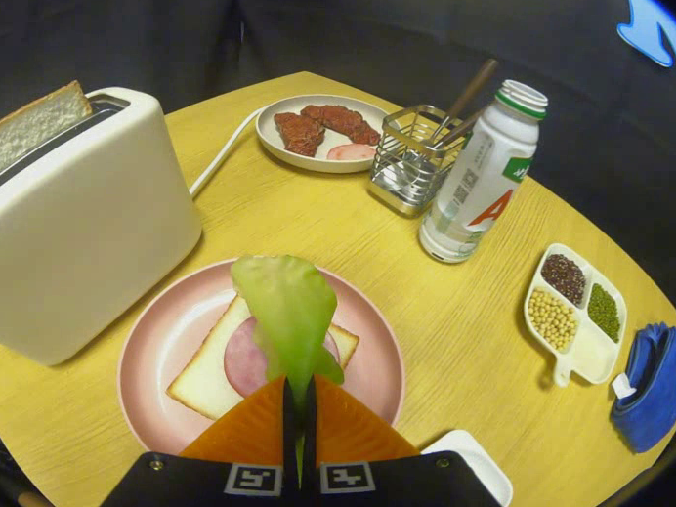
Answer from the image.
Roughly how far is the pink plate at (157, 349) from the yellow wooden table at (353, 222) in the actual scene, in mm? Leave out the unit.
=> 234
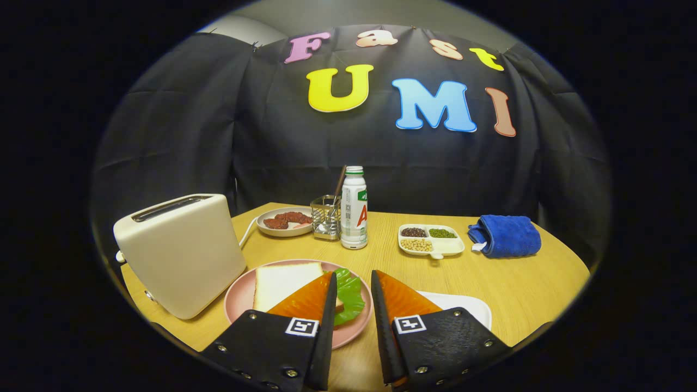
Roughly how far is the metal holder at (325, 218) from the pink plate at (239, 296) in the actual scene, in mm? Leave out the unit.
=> 295
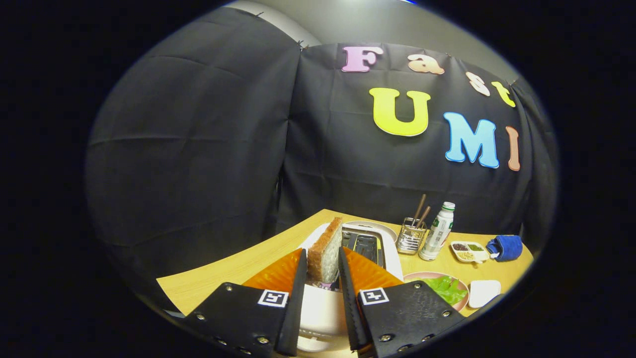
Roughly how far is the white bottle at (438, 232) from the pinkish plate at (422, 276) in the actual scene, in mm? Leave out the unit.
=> 147
